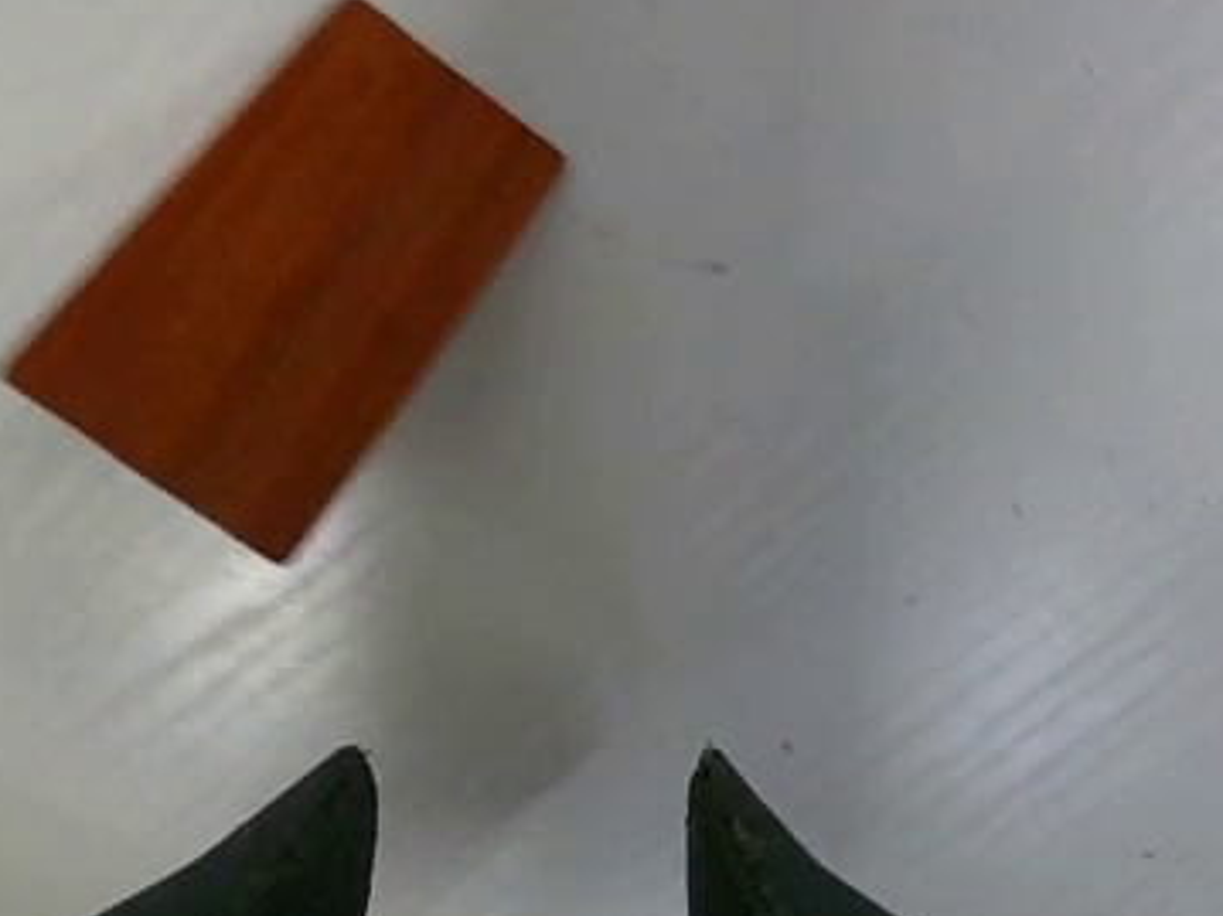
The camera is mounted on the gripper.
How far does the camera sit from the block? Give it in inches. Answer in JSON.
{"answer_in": 5.2}

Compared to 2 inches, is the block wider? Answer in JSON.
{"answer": false}

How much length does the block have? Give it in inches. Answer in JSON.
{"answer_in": 2.1}

